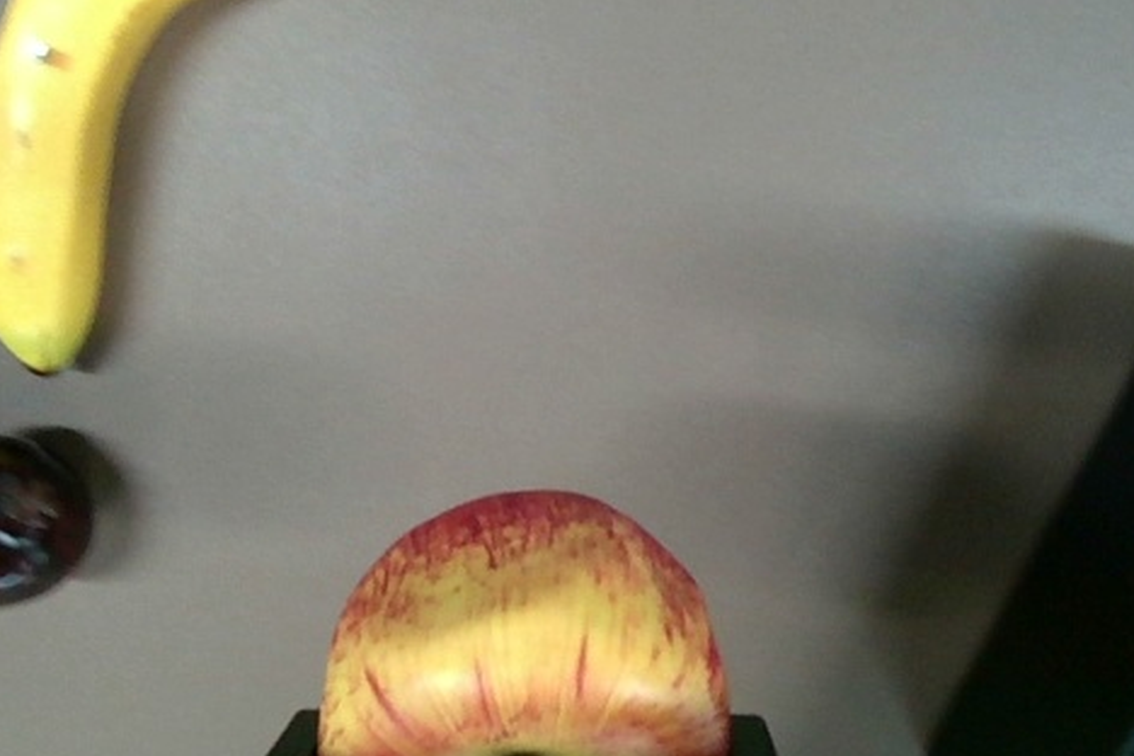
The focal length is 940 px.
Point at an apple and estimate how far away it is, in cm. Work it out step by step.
Location: (527, 701)
Edge pixels: (321, 740), (728, 740)
Apparent size = 728 − 321 = 407 px
True size ≈ 5.9 cm
Distance from the camera = focal length × true size / apparent size = 940 × 5.9 / 407 = 13.6 cm
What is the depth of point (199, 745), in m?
0.384
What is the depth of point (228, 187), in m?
0.330
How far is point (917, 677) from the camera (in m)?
0.375
